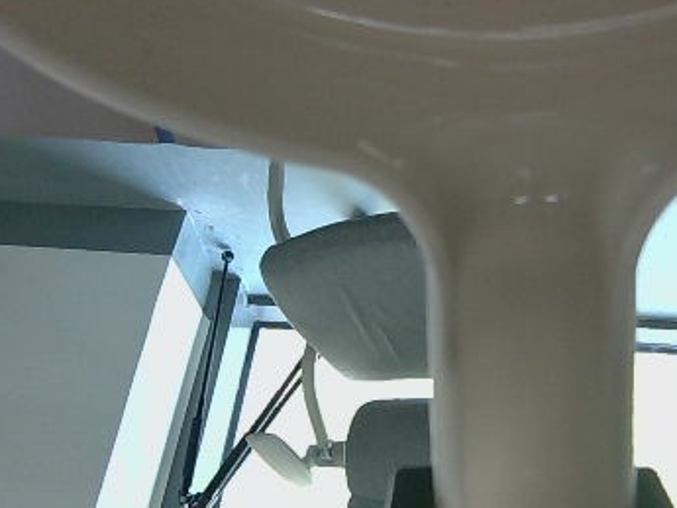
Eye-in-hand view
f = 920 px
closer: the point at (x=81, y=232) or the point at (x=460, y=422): the point at (x=460, y=422)
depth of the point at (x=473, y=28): 7.0in
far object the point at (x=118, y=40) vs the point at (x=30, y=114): the point at (x=30, y=114)
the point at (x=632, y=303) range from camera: 5.2in
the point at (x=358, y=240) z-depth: 51.1in
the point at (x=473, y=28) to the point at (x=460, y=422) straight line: 3.3in
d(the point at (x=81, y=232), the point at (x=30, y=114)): 59.9in
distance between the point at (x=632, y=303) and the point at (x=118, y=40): 3.5in
